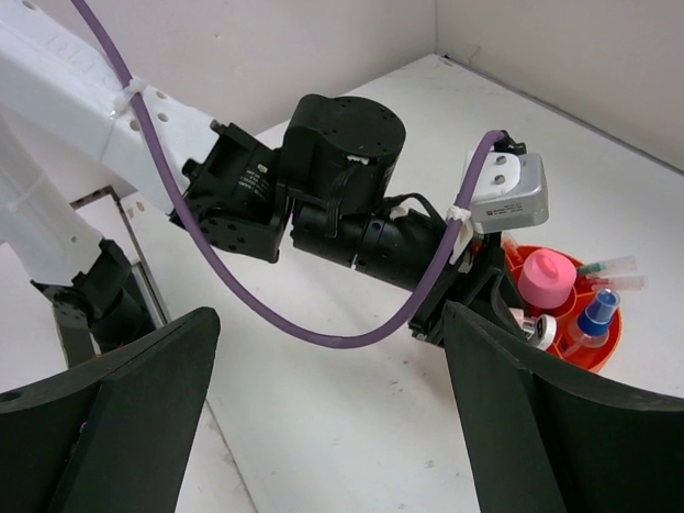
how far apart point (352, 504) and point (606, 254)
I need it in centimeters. I get 41.9 centimeters.
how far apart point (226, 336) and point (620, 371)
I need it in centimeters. I get 44.1 centimeters.
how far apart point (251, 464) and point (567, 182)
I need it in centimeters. I get 55.6 centimeters.
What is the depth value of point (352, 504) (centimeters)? I'd estimate 39.9 centimeters.
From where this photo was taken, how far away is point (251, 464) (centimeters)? Roughly 43.4 centimeters from the viewpoint.
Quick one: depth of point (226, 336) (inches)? That's 21.1 inches.
